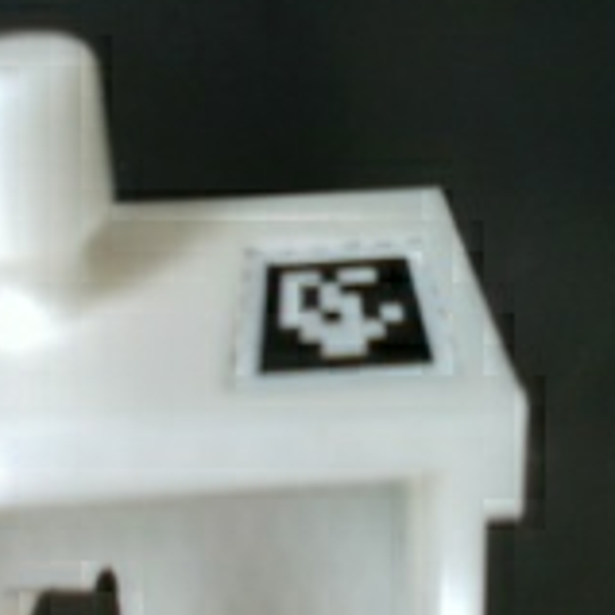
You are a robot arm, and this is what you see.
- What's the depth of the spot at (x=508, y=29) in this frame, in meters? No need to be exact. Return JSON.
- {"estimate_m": 0.14}
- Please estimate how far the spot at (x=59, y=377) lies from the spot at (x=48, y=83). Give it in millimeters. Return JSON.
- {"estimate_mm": 19}
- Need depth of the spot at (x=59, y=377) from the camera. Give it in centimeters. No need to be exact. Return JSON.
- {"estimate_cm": 7}
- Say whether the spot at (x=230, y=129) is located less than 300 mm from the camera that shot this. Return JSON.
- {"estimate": true}
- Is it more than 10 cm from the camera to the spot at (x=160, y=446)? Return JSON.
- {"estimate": false}
